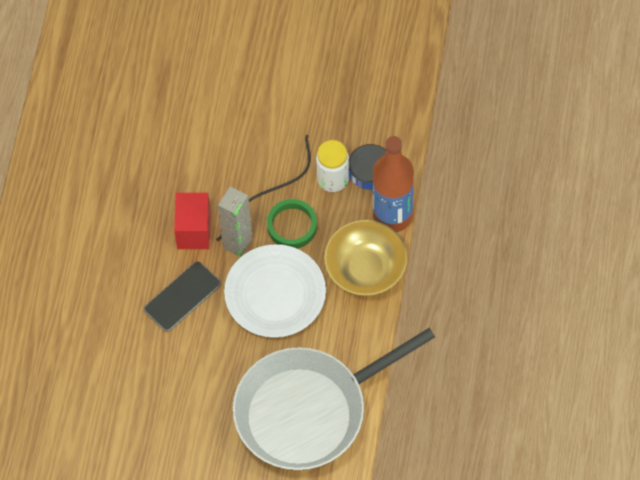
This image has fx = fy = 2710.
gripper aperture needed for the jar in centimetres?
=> approx. 6 cm
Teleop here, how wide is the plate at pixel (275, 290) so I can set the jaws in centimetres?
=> approx. 19 cm
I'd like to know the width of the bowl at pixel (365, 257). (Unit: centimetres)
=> approx. 15 cm
